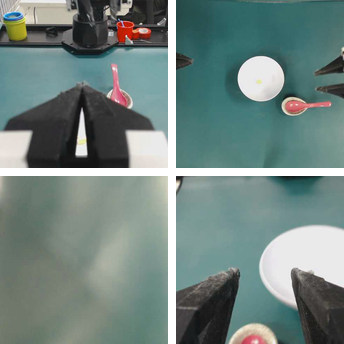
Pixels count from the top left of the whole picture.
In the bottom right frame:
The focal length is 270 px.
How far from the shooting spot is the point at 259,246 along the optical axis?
50.8cm

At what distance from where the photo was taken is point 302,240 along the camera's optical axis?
0.435 metres

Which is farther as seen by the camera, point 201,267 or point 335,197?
point 335,197

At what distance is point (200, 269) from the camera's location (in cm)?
48.3

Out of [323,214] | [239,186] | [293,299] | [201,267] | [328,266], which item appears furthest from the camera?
[239,186]

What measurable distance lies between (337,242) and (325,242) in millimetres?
21

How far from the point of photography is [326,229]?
16.53 inches

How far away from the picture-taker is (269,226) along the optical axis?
54.8 cm

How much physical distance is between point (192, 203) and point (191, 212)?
4.1cm

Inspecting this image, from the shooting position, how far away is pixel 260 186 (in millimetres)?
674

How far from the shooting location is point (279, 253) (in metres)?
0.422

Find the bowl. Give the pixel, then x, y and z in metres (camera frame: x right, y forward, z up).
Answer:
[321,257], at (0.101, 0.436, 0.004)

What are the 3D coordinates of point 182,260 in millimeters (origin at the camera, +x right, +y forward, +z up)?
(-146, 508, -1)

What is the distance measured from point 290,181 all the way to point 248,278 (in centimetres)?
33.0

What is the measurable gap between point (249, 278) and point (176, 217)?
0.281m

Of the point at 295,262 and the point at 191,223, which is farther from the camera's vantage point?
the point at 191,223

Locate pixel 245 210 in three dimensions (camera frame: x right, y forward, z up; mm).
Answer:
(-32, 604, 112)

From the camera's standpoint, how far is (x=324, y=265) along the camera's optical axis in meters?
0.428
